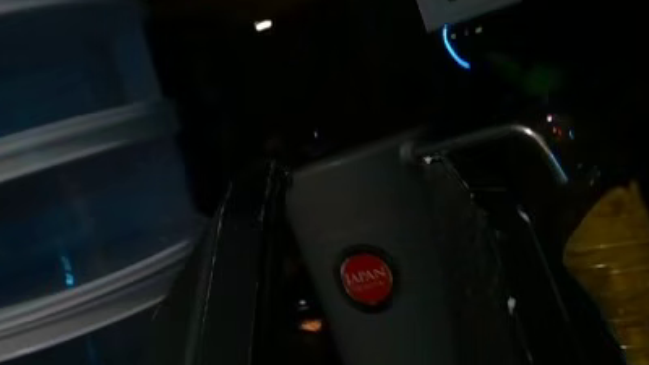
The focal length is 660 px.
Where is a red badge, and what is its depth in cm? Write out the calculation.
Position in the image: (365, 274)
Endpoints: (345, 257), (388, 299)
Size in the image = √((388 - 345)² + (299 - 257)²) = 60 px
True size ≈ 3.9 cm
Distance = focal length · true size / size in the image = 660 · 3.9 / 60 = 42.9 cm
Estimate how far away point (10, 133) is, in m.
0.429
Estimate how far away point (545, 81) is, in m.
0.479
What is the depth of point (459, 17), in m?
0.545
